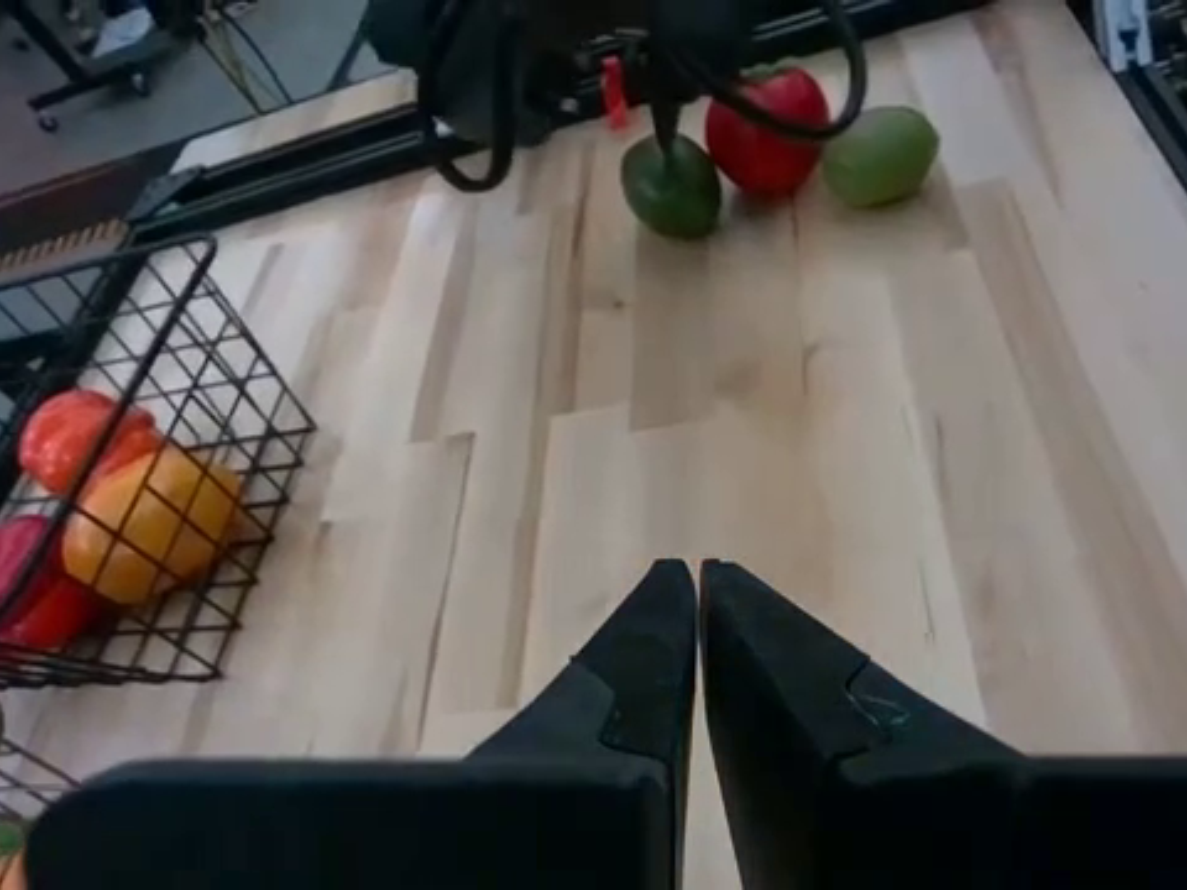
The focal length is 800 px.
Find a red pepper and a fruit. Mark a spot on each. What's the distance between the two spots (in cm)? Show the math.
Red pepper: at (58, 606), depth ≈ 40.2 cm
Fruit: at (881, 156), depth ≈ 40.8 cm
Difference in the image plane ≈ 47.7 cm
Depth difference = 40.8 - 40.2 = 0.6 cm
Distance = sqrt(difference in the image plane^2 + depth difference^2) = sqrt(47.7^2 + 0.6^2) = 47.7 cm
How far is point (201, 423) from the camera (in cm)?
51.5
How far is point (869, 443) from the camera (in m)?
0.35
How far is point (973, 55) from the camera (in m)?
0.49
